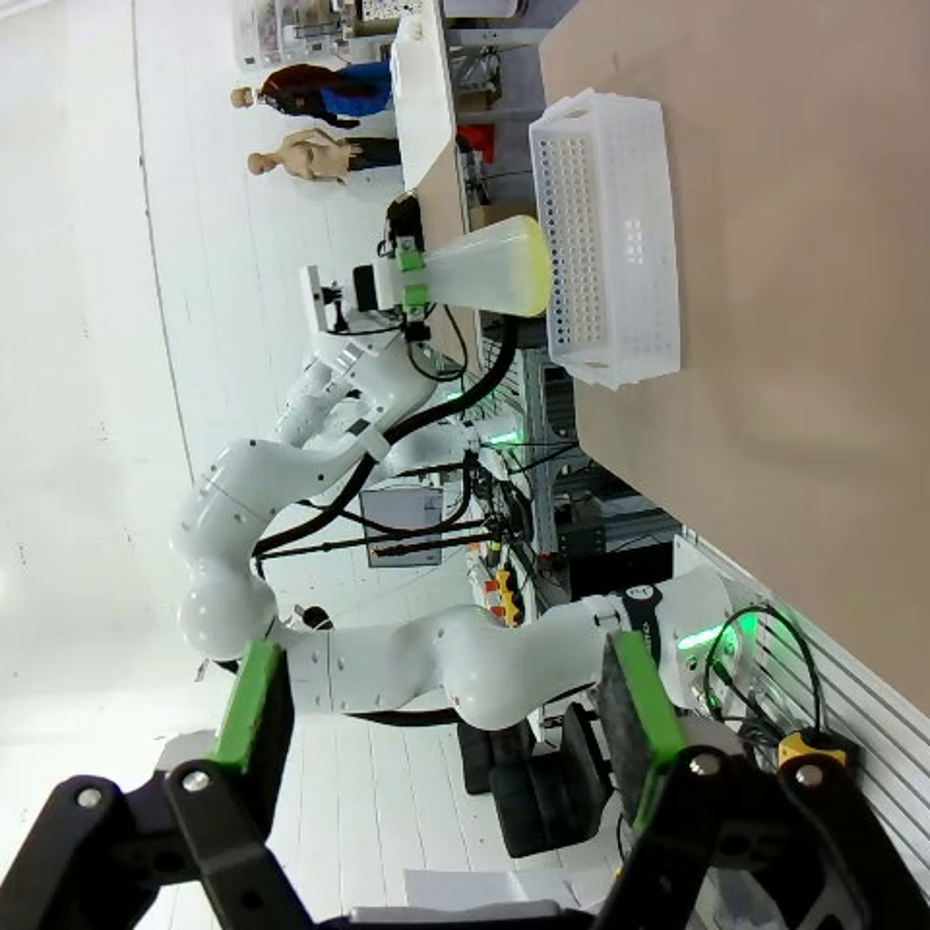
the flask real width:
81 mm
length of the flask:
120 mm
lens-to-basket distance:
597 mm
